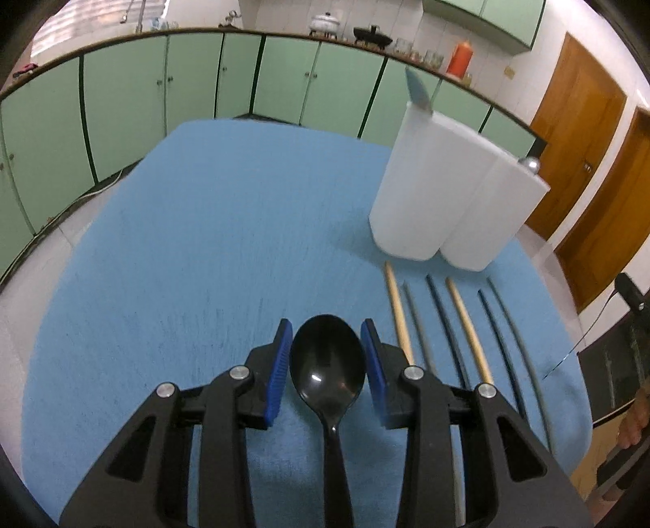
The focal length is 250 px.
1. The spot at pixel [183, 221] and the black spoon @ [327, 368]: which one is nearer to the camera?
The black spoon @ [327, 368].
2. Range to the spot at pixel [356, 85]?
133.1 cm.
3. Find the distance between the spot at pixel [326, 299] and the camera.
16.6 cm.
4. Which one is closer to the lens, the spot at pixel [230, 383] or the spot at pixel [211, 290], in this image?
The spot at pixel [230, 383].
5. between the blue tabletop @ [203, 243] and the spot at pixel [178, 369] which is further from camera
The blue tabletop @ [203, 243].
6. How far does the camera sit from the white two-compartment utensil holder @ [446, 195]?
16.3 cm.
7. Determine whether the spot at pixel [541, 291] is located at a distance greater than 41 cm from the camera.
Nope.
